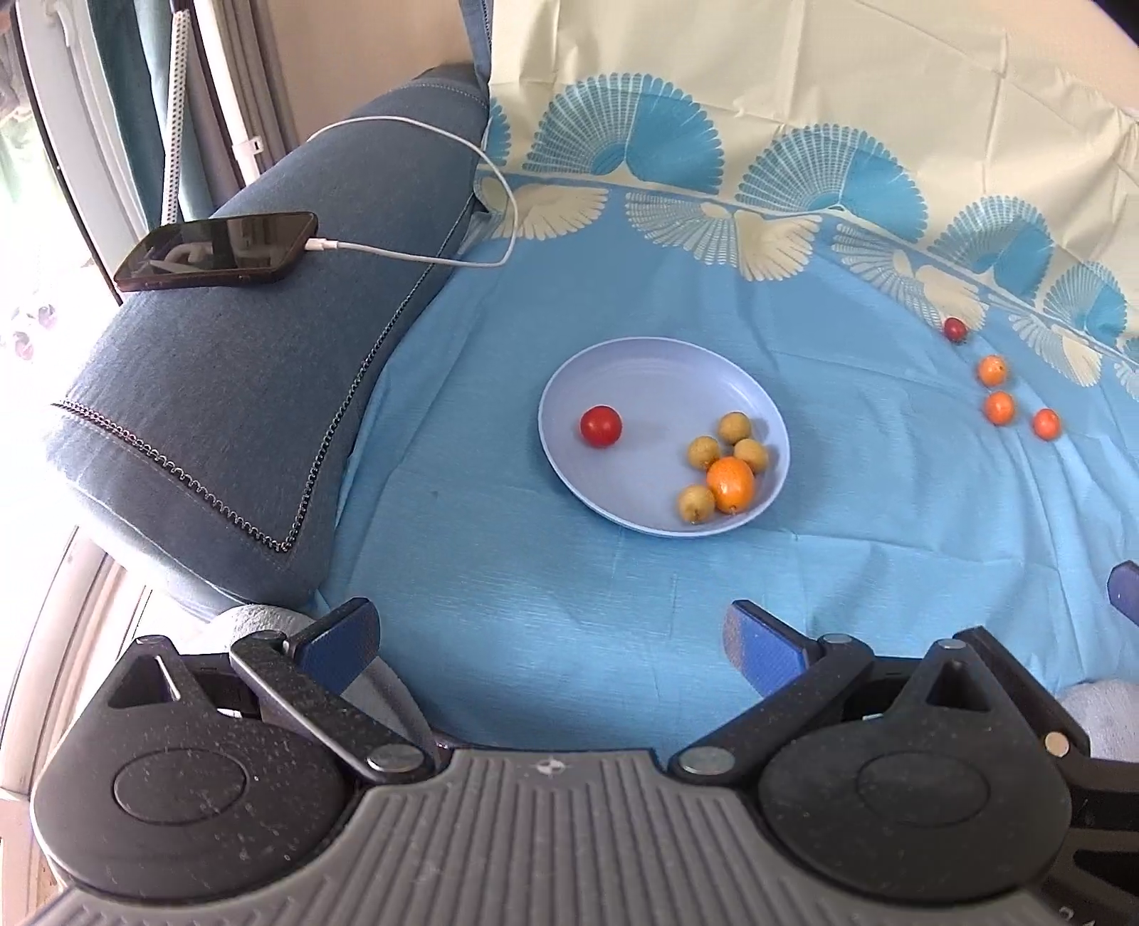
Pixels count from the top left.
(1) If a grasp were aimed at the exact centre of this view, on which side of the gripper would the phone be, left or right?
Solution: left
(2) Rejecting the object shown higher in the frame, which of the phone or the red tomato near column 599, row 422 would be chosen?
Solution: the red tomato
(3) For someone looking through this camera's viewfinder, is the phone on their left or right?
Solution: left
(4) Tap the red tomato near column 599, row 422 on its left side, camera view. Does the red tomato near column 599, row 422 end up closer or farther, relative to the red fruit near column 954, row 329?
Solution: closer
